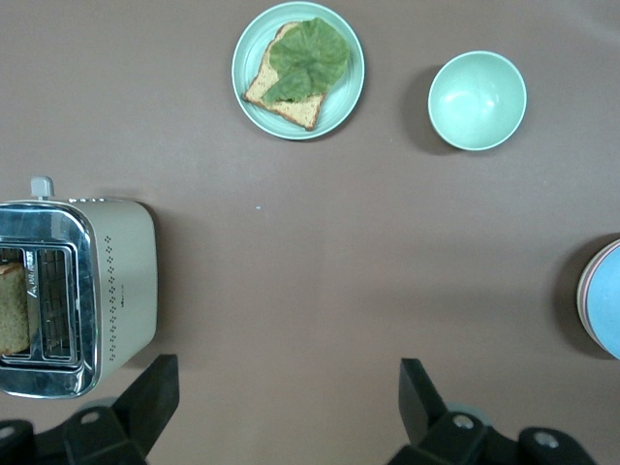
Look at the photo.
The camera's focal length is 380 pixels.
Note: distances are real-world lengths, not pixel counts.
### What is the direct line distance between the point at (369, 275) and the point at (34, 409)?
approximately 634 mm

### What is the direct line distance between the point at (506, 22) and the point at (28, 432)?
approximately 696 mm

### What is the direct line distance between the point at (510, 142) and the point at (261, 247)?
approximately 422 mm

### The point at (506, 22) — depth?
approximately 558 mm

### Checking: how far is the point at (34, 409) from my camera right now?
approximately 658 mm

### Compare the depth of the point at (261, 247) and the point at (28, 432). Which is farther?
the point at (261, 247)

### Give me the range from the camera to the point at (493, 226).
approximately 588 mm

